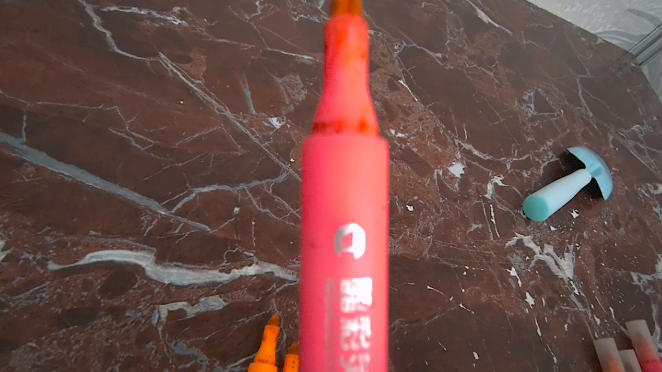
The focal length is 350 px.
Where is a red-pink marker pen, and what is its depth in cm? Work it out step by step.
Location: (346, 153)
Edge pixels: (301, 260), (387, 260)
Apparent span = 387 − 301 = 86 px
Actual span ≈ 1.4 cm
Depth = focal length × actual span / apparent span = 350 × 1.4 / 86 = 5.7 cm
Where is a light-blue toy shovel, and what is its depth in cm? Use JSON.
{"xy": [541, 205], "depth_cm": 33.0}
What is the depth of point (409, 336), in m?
0.238
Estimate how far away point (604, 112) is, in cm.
53.0
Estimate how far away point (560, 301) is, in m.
0.314
